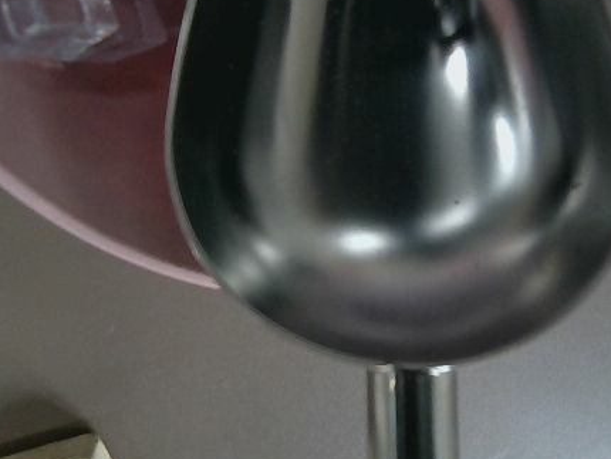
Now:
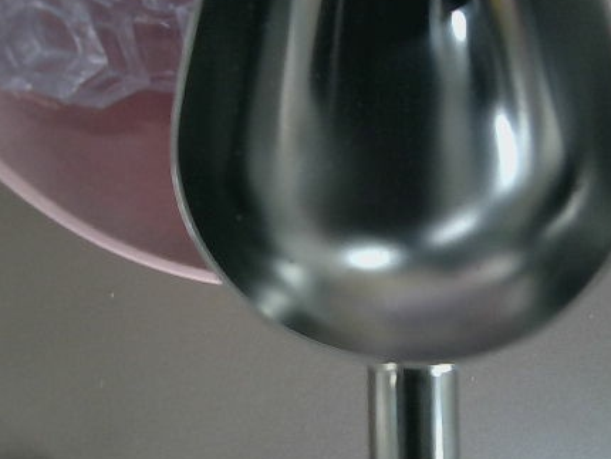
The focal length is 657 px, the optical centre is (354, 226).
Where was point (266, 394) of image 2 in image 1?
[275, 348]
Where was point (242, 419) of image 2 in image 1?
[249, 370]
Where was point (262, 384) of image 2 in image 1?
[271, 339]
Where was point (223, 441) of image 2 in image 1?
[230, 387]
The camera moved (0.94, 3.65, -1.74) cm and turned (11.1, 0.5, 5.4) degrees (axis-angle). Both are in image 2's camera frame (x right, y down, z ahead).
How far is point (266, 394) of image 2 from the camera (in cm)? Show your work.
Match in image 1: (275, 348)
Lens distortion: small
With the camera's turn undone = (275, 348) rotated by (-11.1, -0.5, -5.4) degrees = (283, 494)
Shift in y = 494 - 394 = 100 px
Pixels from centre = 494 - 226 = 268 px
Depth = (focal length · move down - pixels from centre · move ahead) / shift = (657 · 3.65 - 268 · (-1.74)) / 100 = (2398.05 - (-466.32)) / 100 = 2864.37 / 100 = 28.6 cm
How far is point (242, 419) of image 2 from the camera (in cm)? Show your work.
Match in image 1: (249, 370)
Lens distortion: small
With the camera's turn undone = (249, 370) rotated by (-11.1, -0.5, -5.4) degrees = (257, 522)
Shift in y = 522 - 419 = 103 px
Pixels from centre = 522 - 226 = 296 px
Depth = (focal length · move down - pixels from centre · move ahead) / shift = (657 · 3.65 - 296 · (-1.74)) / 103 = (2398.05 - (-515.04)) / 103 = 2913.09 / 103 = 28.3 cm
